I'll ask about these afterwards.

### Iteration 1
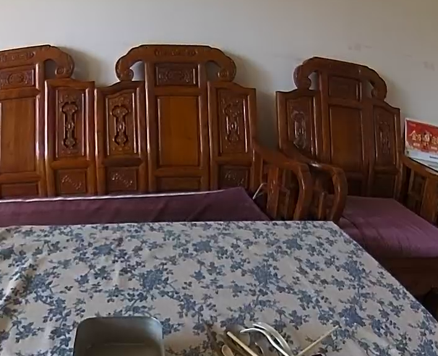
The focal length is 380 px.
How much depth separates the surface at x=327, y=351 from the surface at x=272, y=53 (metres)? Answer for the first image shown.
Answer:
1.19

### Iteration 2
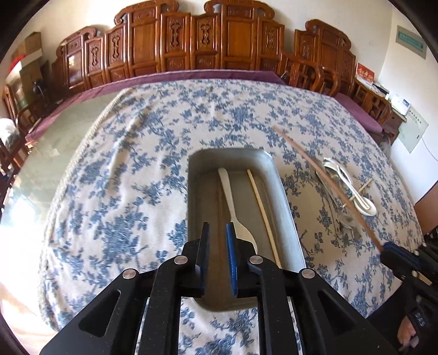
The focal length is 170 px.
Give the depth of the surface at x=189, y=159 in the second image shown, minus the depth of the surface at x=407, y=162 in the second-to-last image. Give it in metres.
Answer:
-1.56
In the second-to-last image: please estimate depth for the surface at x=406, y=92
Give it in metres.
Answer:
1.91
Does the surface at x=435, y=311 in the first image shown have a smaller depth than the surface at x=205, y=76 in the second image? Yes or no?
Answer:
no
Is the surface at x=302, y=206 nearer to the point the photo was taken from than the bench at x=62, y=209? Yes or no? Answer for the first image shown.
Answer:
yes
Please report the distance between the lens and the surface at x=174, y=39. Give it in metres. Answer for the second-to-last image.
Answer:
1.64
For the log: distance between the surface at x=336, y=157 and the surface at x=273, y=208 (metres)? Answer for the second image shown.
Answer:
0.25
